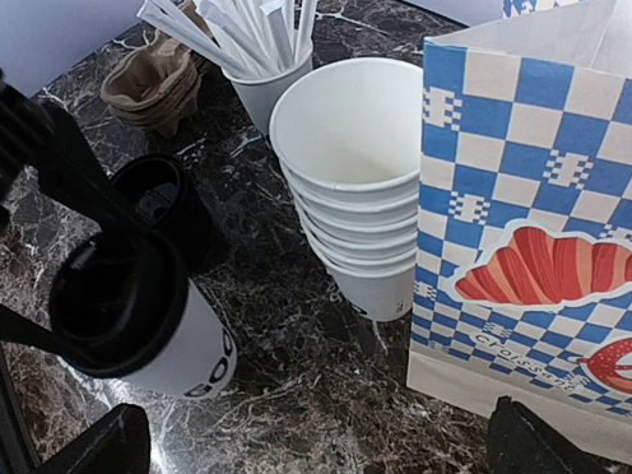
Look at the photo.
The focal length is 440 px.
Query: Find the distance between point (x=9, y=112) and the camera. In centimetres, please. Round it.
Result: 10
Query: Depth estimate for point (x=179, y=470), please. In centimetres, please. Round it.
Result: 30
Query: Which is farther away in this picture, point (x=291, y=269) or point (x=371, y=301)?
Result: point (x=291, y=269)
